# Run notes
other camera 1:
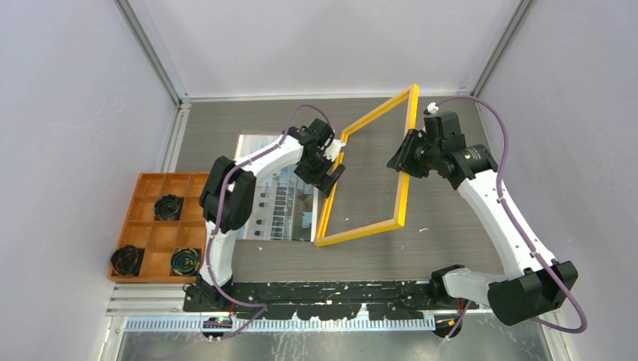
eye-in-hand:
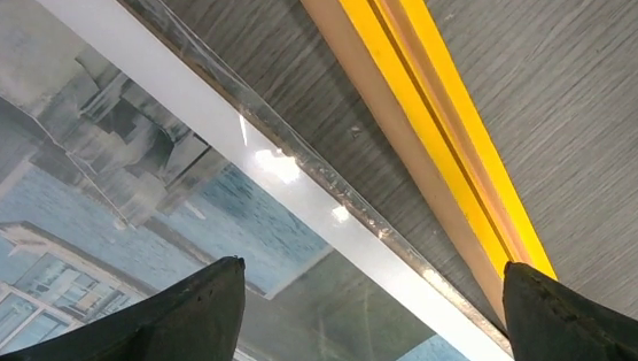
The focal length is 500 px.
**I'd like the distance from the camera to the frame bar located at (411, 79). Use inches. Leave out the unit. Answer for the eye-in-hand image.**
5.9

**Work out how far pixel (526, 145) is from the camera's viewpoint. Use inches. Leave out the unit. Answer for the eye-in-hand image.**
6.6

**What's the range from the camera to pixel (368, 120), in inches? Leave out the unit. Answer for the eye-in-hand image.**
6.3

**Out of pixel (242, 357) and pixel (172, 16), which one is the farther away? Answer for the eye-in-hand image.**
pixel (242, 357)

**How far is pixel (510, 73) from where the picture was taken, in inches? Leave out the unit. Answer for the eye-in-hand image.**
6.1

